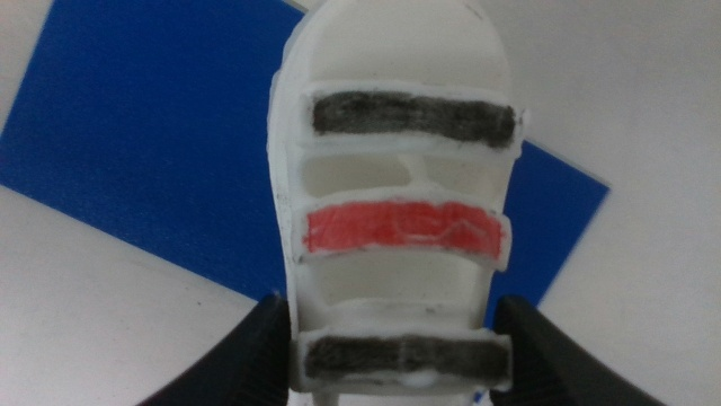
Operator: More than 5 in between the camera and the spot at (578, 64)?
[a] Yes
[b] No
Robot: [a] Yes
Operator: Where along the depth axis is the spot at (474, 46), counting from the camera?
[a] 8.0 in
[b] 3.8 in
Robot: [b] 3.8 in
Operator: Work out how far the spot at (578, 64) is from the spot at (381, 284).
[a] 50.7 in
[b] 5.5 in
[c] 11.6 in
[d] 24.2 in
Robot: [b] 5.5 in
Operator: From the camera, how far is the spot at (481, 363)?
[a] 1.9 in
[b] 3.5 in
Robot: [b] 3.5 in
